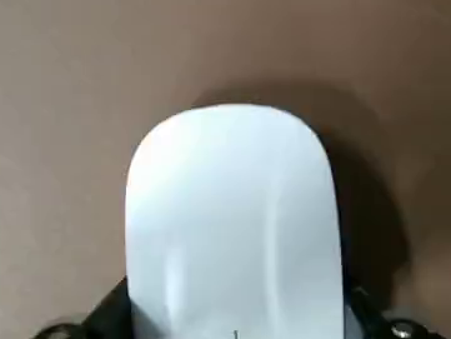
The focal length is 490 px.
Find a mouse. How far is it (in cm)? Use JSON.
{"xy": [234, 233], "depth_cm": 13.4}
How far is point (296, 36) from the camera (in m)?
0.142
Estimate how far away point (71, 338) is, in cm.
10.2
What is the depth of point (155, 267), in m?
0.135
